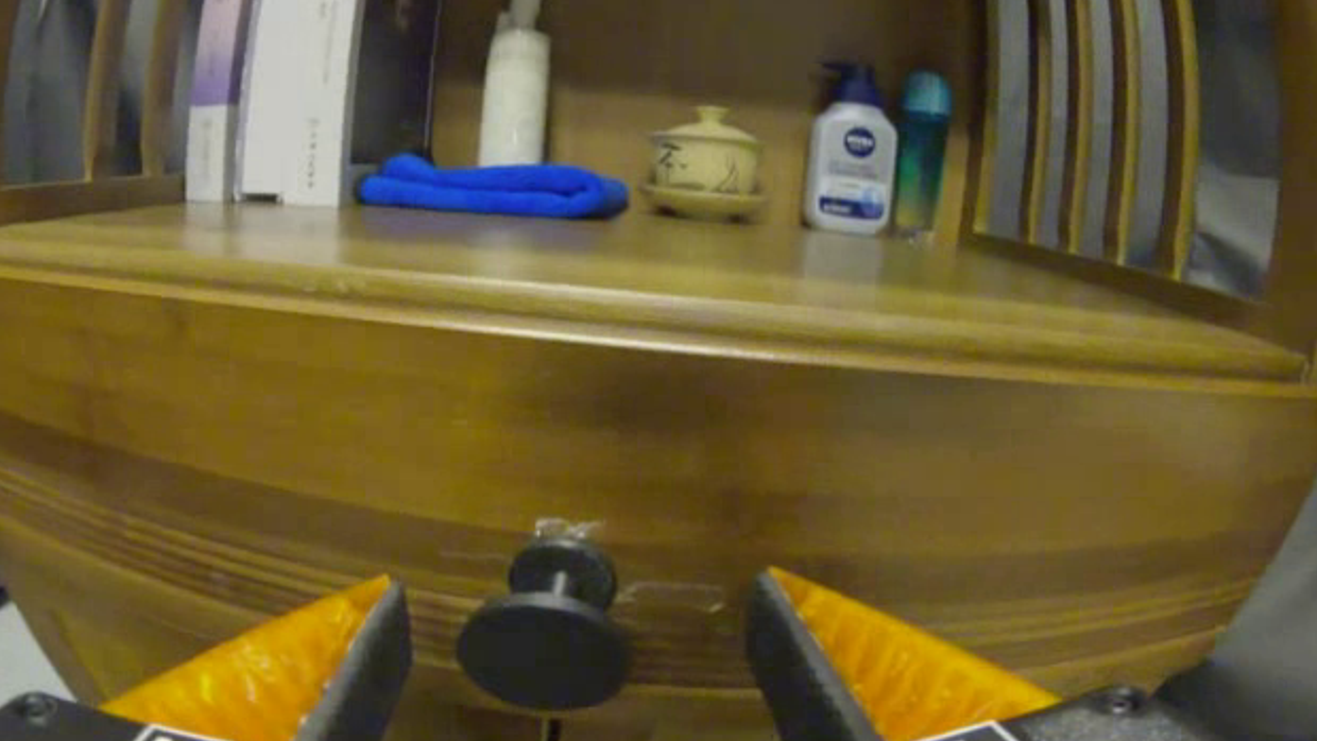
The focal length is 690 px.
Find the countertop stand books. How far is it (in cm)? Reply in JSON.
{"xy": [326, 26], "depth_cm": 32.2}
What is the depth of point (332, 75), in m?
0.330
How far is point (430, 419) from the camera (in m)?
0.161
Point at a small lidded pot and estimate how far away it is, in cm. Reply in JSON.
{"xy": [704, 160], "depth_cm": 40.9}
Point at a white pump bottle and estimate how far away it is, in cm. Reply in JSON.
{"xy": [517, 73], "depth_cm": 43.4}
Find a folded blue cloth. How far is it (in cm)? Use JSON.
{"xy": [493, 187], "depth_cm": 35.8}
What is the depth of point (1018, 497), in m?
0.156
